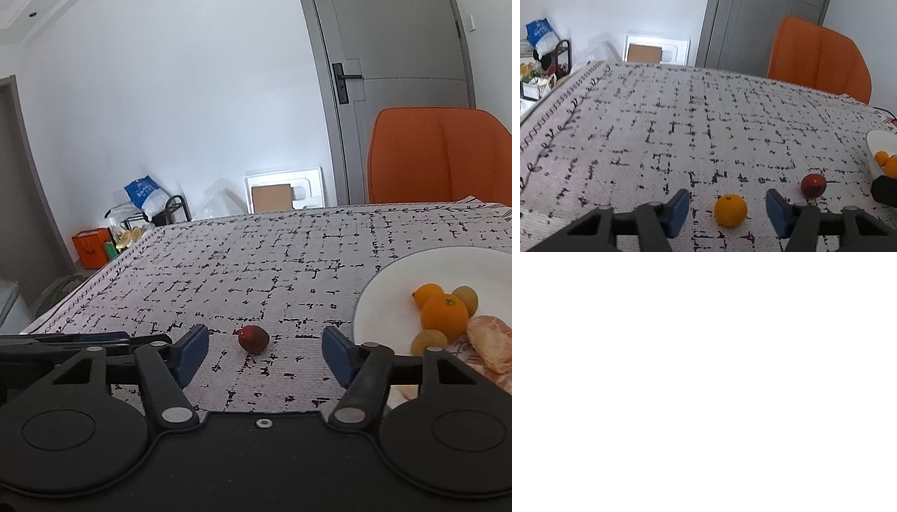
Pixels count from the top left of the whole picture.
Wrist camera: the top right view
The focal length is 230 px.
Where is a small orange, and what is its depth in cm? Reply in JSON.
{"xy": [730, 210], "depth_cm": 16.2}
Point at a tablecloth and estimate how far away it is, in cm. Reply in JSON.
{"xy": [669, 131], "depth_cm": 24.4}
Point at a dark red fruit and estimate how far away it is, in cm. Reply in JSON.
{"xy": [813, 186], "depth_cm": 20.2}
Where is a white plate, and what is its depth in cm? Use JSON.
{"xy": [894, 146], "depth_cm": 30.7}
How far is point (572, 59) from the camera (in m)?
1.398
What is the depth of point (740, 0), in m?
1.383
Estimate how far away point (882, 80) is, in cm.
99.9
